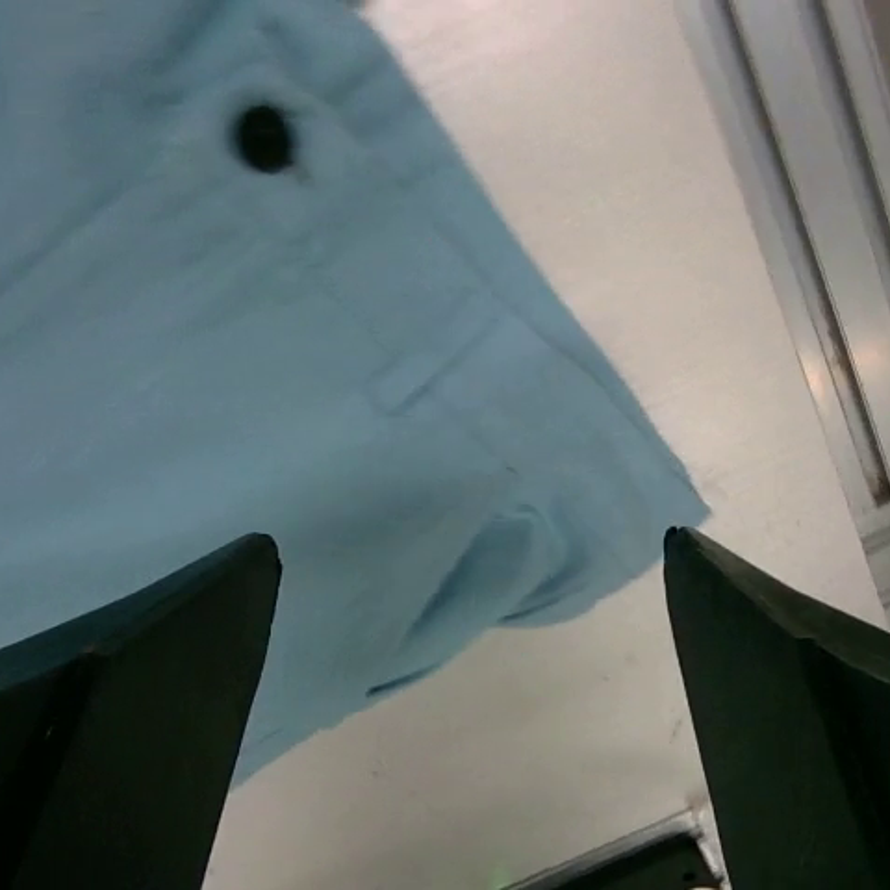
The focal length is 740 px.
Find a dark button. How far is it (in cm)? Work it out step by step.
Pixel: (264, 136)
Edge pixels: (257, 107), (270, 172)
Apparent size = sqrt((270 - 257)^2 + (172 - 107)^2) = 66 px
True size ≈ 2.0 cm
Depth = focal length * true size / apparent size = 740 * 2.0 / 66 = 22.4 cm
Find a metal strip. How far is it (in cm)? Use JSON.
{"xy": [844, 279], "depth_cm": 26.0}
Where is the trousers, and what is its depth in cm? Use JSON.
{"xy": [178, 371], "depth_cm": 24.9}
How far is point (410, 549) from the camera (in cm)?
27.3
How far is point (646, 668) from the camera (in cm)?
29.8
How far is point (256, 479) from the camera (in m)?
0.26
